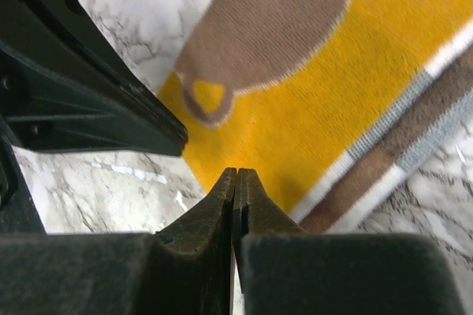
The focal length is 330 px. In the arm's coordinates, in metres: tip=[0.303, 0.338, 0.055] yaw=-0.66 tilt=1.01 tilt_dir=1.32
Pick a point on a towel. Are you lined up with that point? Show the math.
Towel: pixel (357, 42)
Going straight down, the gripper lands at: (268, 169)
Gap right in the picture ~ 0.047 m
Gap up in the picture ~ 0.057 m
Picture right, in the arm's axes = (cos(yaw), sin(yaw)) = (cos(-0.66), sin(-0.66)) = (0.790, -0.613)
Picture up, in the arm's axes = (-sin(yaw), cos(yaw)) = (0.613, 0.790)
Move = gap right * picture right + gap up * picture up = 0.047 * (0.790, -0.613) + 0.057 * (0.613, 0.790) = (0.072, 0.016) m
New position = tip + move = (0.303, 0.338) + (0.072, 0.016) = (0.375, 0.354) m
Distance to move = sqrt(0.072**2 + 0.016**2) = 0.074 m
Lined up (within 0.02 m)? 0.074 >= 0.02, so no
